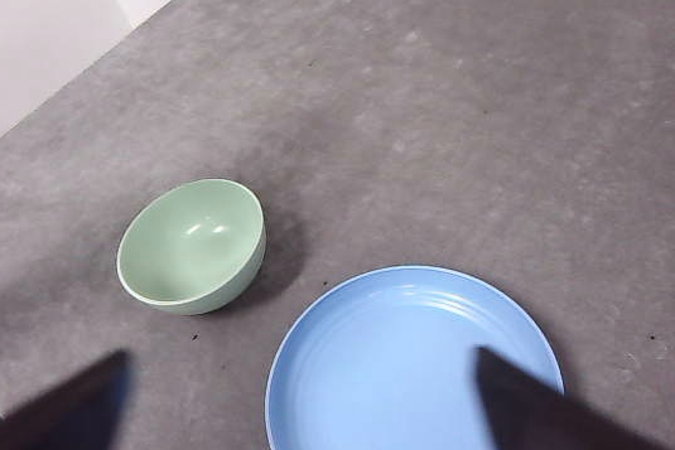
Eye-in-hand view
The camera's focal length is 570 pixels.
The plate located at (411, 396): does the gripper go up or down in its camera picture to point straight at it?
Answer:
down
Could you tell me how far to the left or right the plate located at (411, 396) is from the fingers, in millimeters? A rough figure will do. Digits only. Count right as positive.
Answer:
78
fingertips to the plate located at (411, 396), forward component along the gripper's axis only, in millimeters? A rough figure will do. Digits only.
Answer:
228
